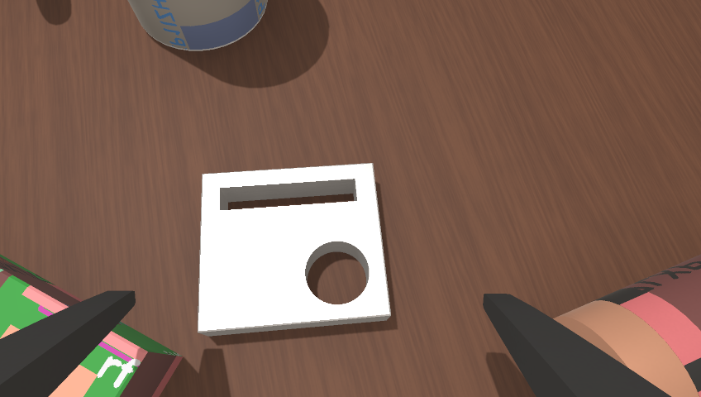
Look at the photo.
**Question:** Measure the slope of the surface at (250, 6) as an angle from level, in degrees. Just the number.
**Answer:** 90

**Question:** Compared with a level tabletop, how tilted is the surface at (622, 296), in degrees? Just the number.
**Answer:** 71

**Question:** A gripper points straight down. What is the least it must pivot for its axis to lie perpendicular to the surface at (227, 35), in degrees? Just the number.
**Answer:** 90

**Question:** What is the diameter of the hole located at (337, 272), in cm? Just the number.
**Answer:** 2.4

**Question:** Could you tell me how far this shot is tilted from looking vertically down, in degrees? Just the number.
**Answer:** 21

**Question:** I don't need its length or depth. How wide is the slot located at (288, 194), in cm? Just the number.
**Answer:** 1.0

